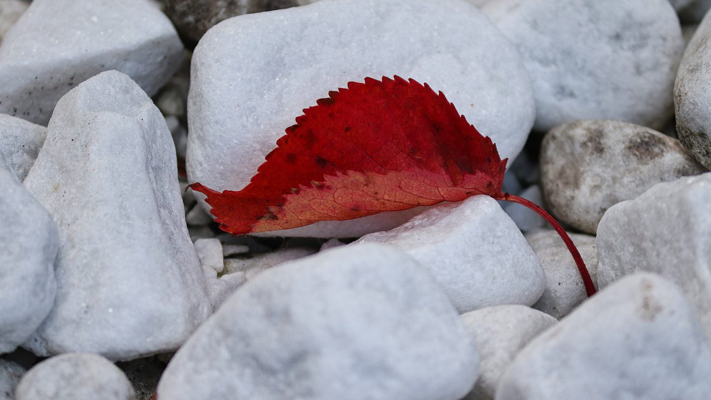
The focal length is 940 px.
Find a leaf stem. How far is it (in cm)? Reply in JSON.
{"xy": [560, 233], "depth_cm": 21.0}
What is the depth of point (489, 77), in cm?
22.1
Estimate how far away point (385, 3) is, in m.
0.22
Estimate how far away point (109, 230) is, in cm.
18.5
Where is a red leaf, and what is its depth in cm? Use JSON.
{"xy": [367, 161], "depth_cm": 19.6}
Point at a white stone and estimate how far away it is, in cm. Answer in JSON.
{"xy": [116, 227], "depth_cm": 18.5}
